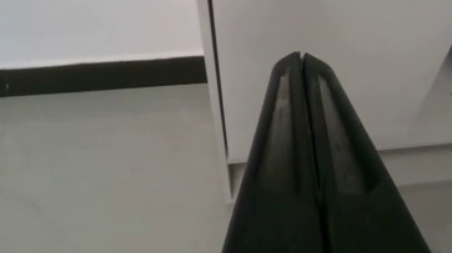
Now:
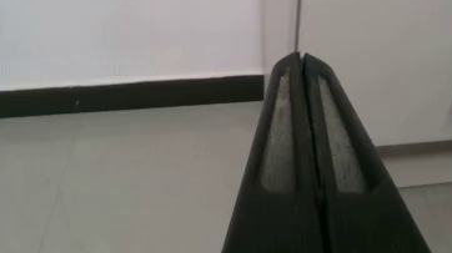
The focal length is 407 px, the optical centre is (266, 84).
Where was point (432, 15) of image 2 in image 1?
[379, 16]
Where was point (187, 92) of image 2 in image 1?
[127, 75]
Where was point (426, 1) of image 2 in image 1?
[369, 0]
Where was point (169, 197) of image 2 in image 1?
[99, 197]
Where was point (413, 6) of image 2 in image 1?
[352, 6]
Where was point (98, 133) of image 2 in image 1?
[27, 121]
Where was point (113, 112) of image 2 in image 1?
[45, 96]
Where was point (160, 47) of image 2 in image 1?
[87, 27]
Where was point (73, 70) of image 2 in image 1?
out of view
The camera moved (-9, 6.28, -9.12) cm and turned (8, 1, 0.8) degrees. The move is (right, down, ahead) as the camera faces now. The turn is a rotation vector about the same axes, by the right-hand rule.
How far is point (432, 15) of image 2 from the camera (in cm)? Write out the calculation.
Same point in image 1: (379, 16)
Lens distortion: small
With the camera's turn undone = (379, 16) rotated by (-8, -1, -0.8) degrees = (369, 72)
Parallax in x = 369 - 432 = -63 px
Pixels from centre = 369 - 266 = 103 px
Depth = (focal length * move right - pixels from centre * move ahead) / parallax = (407 * (-9) - 103 * (-9.12)) / (-63) = (-3663 - (-939.36)) / (-63) = -2723.64 / (-63) = 43.2 cm
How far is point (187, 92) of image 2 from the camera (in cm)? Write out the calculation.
Same point in image 1: (127, 75)
Lens distortion: small
With the camera's turn undone = (127, 75) rotated by (-8, -1, -0.8) degrees = (118, 134)
Parallax in x = 118 - 187 = -69 px
Pixels from centre = 118 - 266 = -148 px
Depth = (focal length * move right - pixels from centre * move ahead) / parallax = (407 * (-9) - (-148) * (-9.12)) / (-69) = (-3663 - 1349.76) / (-69) = -5012.76 / (-69) = 72.6 cm
